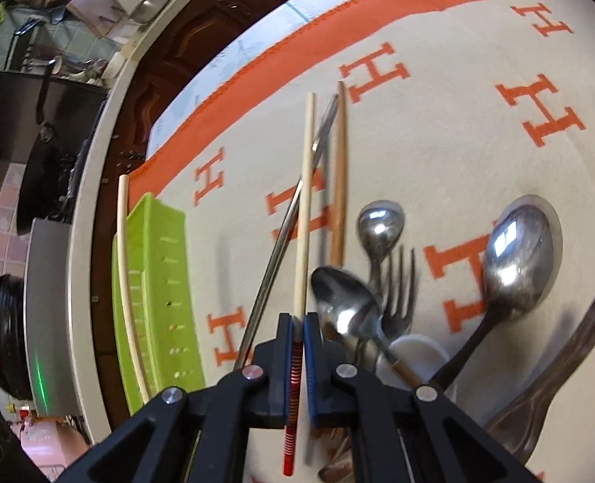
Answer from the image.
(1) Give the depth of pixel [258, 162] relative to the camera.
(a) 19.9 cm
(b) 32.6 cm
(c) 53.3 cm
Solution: (a)
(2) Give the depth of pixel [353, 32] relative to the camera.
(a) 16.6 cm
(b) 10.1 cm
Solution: (a)
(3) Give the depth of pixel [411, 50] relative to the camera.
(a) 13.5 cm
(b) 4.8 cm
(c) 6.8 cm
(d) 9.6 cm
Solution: (a)
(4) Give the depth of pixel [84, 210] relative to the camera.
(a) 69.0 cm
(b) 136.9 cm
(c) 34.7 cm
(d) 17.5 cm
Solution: (c)
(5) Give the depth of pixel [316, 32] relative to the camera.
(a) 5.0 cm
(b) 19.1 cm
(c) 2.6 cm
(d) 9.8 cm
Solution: (b)
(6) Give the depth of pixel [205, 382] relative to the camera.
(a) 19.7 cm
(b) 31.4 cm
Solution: (a)
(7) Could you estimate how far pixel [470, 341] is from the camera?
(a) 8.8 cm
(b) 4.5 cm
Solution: (a)
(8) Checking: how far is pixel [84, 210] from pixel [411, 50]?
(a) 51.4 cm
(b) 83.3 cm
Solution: (a)
